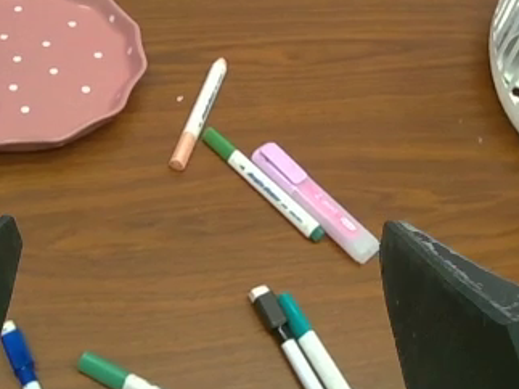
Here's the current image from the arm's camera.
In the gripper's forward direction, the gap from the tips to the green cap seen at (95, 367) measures 6.1 centimeters.
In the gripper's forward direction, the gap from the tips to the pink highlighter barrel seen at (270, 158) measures 22.5 centimeters.
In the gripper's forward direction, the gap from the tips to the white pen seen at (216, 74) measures 31.4 centimeters.
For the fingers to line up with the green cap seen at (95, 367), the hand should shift 7.1 centimeters to the left.
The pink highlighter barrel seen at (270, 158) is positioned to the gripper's right.
